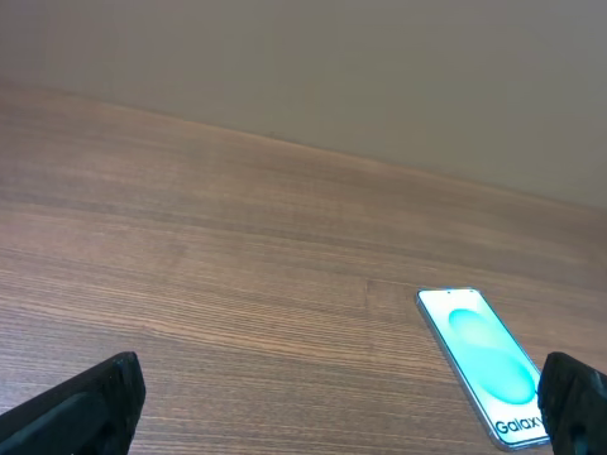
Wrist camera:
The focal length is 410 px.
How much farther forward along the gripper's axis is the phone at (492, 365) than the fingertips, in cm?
16.8 centimeters
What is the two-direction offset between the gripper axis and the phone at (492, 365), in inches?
right: 4.5 inches; down: 6.4 inches
